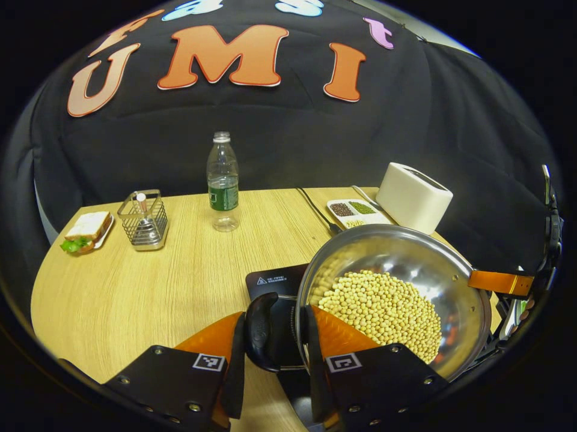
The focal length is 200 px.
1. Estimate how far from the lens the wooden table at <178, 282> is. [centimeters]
27.0 cm
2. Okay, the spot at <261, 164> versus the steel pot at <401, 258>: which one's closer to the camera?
the steel pot at <401, 258>
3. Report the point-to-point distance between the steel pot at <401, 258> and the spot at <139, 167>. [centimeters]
75.6 cm
